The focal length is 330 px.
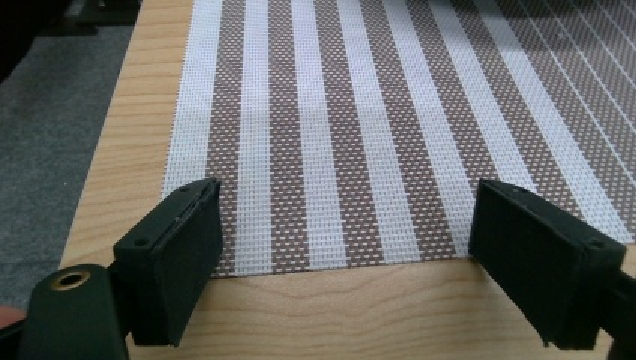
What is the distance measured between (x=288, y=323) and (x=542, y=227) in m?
0.067

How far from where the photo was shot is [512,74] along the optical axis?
13.9cm

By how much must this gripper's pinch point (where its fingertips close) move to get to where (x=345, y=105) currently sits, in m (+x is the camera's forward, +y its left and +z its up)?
(0.016, -0.001, 0.037)

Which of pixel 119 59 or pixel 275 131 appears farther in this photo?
pixel 119 59

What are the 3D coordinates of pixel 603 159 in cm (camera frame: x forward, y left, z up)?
(11.9, -10.5, 0.8)

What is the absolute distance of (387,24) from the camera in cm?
15.4

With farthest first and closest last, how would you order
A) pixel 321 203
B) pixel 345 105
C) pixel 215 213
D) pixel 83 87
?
pixel 83 87, pixel 345 105, pixel 321 203, pixel 215 213

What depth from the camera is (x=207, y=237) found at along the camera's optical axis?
0.265ft

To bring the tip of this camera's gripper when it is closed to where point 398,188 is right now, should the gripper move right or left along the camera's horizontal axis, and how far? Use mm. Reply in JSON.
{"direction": "right", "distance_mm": 18}

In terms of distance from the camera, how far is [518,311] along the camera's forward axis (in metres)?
0.093

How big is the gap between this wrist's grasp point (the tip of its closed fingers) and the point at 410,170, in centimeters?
2.6

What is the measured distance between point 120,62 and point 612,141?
130.1 cm

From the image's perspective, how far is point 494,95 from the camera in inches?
5.25

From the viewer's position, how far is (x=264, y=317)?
0.303ft

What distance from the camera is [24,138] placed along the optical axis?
3.075 ft

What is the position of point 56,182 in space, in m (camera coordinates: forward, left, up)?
(0.869, 0.705, -0.005)

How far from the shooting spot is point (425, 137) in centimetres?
12.3

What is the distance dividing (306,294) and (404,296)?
0.029 meters

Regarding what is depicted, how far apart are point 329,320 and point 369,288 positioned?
0.015m

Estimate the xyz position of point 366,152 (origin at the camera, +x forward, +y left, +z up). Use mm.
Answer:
(119, -18, 10)

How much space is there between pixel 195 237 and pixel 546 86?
5.85 inches

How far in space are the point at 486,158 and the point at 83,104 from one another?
3.957 feet

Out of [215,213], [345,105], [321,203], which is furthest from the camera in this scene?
[345,105]

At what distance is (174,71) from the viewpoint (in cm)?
13.8

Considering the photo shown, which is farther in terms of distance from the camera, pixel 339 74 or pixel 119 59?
pixel 119 59

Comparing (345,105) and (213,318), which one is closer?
(213,318)

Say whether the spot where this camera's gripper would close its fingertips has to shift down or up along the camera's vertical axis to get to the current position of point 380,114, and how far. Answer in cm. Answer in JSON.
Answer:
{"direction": "up", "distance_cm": 3.3}
